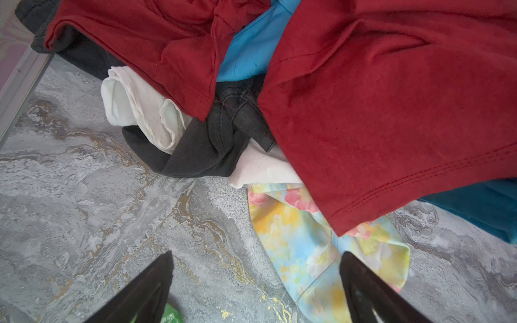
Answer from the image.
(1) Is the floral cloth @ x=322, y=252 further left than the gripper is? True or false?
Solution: false
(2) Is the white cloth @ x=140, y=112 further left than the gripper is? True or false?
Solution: true
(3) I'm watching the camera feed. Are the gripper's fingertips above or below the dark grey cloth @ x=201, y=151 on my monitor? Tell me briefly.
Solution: In the image, the gripper's fingertips are below the dark grey cloth @ x=201, y=151.
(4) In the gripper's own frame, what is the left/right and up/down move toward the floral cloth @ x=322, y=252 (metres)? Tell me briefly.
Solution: The gripper should go 0.08 metres right and 0.10 metres down.
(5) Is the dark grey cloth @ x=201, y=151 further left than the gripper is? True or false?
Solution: true
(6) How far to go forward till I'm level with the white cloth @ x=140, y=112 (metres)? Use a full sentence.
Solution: The forward offset of the white cloth @ x=140, y=112 from the gripper's fingertips along the tool axis is 0.11 metres.
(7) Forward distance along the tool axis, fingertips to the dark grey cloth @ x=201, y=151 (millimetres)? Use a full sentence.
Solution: The fingertips would draw even with the dark grey cloth @ x=201, y=151 after a forward move of 115 millimetres.
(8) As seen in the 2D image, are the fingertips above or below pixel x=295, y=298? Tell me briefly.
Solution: In the 2D image, the fingertips are above pixel x=295, y=298.
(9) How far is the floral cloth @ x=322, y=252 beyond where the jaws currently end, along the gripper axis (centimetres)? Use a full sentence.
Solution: Only counting the approach direction, the floral cloth @ x=322, y=252 is forward of the fingertip plane by 8 centimetres.
